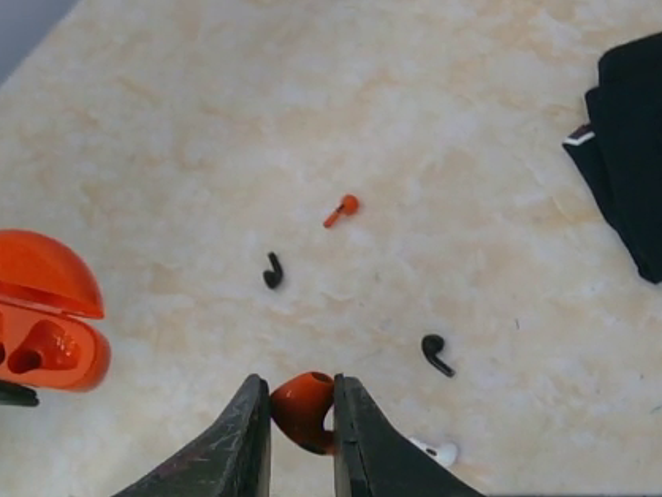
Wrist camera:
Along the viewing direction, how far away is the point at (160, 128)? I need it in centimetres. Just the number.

58.5

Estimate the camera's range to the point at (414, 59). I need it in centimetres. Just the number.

55.1

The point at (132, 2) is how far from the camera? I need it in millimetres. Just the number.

675

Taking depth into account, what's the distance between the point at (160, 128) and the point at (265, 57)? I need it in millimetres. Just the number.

118

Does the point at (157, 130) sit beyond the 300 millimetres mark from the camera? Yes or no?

Yes.

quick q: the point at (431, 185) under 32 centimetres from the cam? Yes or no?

No.

